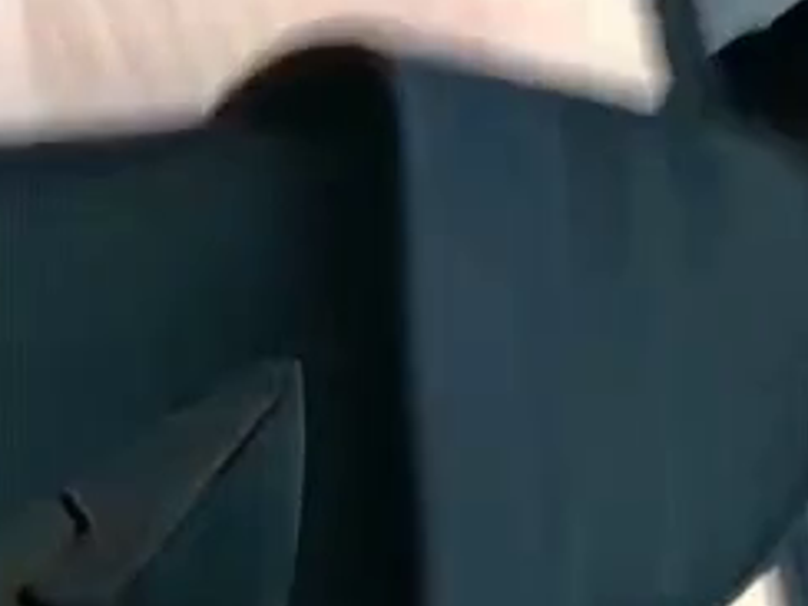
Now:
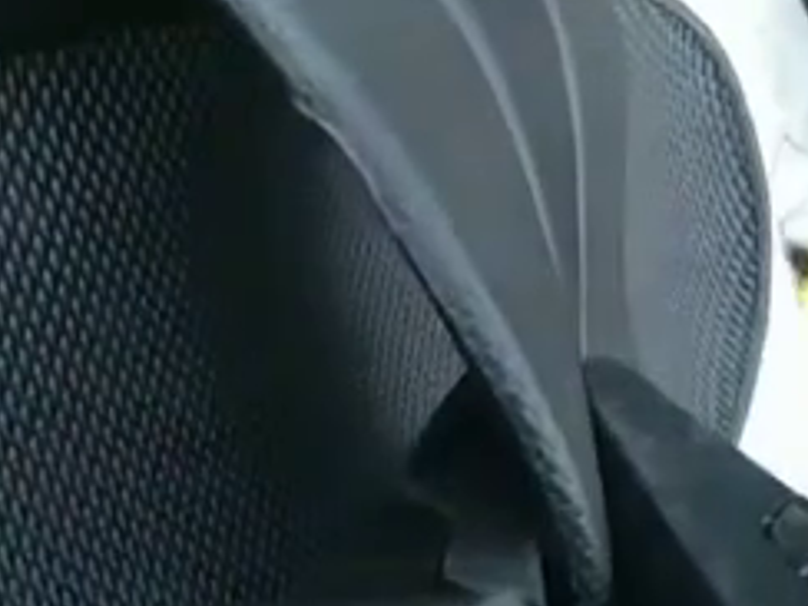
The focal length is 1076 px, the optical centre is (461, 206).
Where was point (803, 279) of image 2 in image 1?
out of view
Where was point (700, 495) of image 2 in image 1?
on the gripper
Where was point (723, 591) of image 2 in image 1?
on the gripper
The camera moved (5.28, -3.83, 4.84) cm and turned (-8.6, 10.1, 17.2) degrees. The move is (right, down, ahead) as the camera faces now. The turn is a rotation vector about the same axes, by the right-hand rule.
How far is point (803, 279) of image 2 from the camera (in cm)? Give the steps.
Match in image 1: out of view, so can't triangulate
Estimated depth ≈ 170.1 cm
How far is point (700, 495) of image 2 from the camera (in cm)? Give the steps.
Match in image 1: it moves with the camera, so can't triangulate
Estimated depth ≈ 7.4 cm
